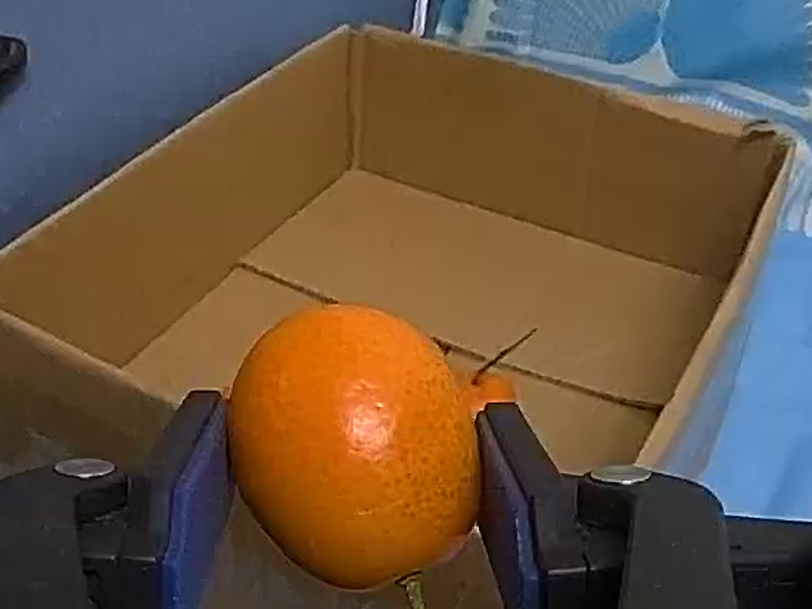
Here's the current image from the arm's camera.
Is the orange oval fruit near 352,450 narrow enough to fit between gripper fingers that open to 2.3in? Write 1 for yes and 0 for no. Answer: 1
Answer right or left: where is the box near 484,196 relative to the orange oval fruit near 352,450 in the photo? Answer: right
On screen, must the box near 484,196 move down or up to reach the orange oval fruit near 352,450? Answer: down
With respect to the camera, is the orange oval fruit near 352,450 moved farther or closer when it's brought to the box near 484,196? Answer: farther
